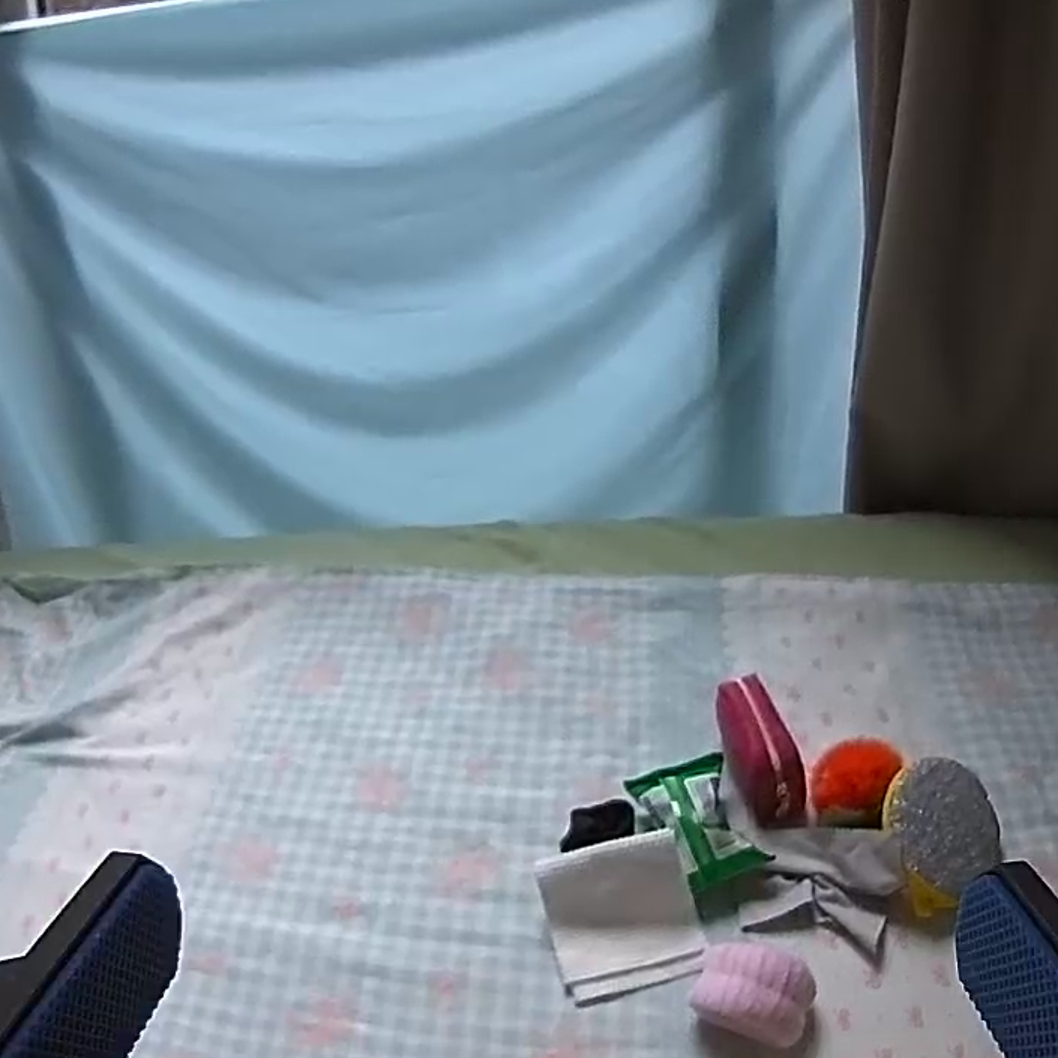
- Looking at the white cloth @ <617, 905>, how wide is it (inches)?
- Approx. 3.9 in
- I want to know how far the white cloth @ <617, 905> is from the camera. Report lengths in inches.
- Approx. 23.7 in
